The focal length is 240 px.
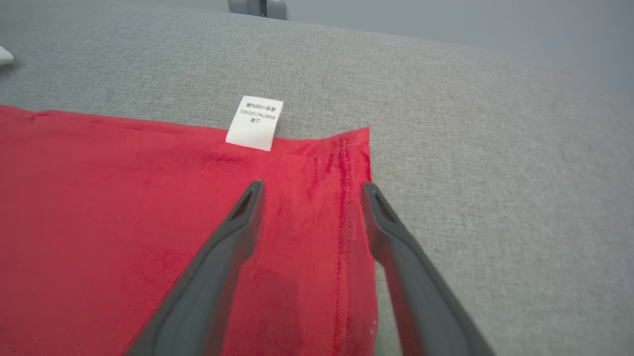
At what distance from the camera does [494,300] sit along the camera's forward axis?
117 millimetres

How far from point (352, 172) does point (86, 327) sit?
0.142 meters

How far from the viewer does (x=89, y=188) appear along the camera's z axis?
0.123 m

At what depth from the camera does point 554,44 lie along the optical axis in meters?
0.473

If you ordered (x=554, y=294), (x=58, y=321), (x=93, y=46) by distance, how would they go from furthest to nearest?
(x=93, y=46), (x=554, y=294), (x=58, y=321)

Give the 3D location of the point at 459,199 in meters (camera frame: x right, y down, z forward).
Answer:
(0.085, 0.014, 0.142)

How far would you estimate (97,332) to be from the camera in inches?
3.73

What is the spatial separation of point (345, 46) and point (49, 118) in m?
0.221

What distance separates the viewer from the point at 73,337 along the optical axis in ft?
0.307

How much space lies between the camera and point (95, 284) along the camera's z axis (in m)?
0.103

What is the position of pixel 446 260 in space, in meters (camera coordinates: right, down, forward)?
(0.067, 0.044, 0.124)

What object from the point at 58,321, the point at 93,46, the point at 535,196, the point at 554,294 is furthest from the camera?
the point at 93,46

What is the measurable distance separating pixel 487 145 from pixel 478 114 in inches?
1.18

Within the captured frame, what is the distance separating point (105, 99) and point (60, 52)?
81 millimetres

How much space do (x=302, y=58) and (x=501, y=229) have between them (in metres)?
0.182

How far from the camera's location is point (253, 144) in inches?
5.49

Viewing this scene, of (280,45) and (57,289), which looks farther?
(280,45)

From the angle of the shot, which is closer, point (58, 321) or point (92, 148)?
point (58, 321)

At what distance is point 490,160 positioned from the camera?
0.159 meters

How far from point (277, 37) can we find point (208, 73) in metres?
0.074

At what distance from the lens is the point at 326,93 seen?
0.176 metres

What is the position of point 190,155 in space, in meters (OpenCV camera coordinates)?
(-0.070, -0.010, 0.135)

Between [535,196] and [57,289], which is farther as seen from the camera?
[535,196]
